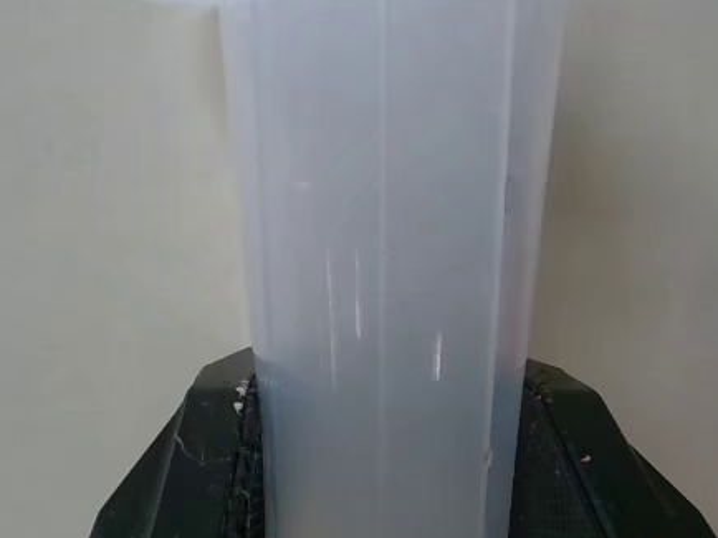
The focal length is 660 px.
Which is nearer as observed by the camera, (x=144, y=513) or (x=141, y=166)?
(x=144, y=513)

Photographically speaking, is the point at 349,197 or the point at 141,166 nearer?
the point at 349,197

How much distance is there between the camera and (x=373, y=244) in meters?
0.071

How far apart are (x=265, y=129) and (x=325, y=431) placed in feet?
0.124

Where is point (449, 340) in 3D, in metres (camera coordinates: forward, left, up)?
(0.072, -0.010, -0.008)

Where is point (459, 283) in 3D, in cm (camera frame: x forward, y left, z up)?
(7.1, -1.1, -0.2)

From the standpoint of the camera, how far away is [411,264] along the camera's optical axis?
0.071 meters

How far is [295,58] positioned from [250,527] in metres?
0.053

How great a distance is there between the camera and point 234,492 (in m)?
0.064

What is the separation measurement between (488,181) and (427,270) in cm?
1.1

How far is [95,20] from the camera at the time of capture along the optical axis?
0.096 metres

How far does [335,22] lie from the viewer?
0.229 feet

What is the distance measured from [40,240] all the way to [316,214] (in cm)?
5.3

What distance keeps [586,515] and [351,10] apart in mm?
56

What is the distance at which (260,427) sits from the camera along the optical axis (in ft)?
0.264

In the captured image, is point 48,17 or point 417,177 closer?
point 417,177

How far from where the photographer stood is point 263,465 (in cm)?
8.0

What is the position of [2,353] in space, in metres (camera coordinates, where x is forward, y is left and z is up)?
(0.103, 0.059, -0.014)

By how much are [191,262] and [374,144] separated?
0.136 feet

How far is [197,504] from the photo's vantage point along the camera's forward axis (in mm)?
62

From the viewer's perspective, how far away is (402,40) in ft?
0.224
